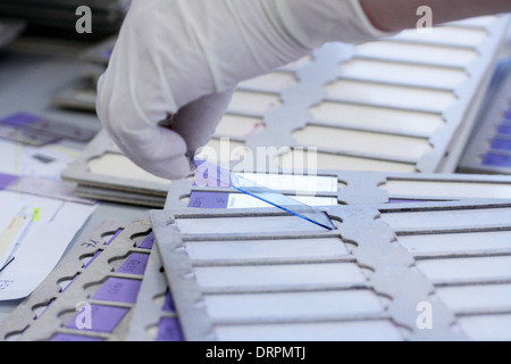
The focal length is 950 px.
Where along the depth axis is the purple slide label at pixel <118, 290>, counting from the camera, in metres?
0.42 metres.
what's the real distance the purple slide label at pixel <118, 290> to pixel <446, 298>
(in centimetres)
14 centimetres.
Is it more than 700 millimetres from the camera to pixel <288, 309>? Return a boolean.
False
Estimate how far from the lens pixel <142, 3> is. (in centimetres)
41 centimetres.
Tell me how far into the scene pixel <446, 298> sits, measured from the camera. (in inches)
16 inches.
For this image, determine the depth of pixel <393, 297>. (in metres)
0.39 metres.
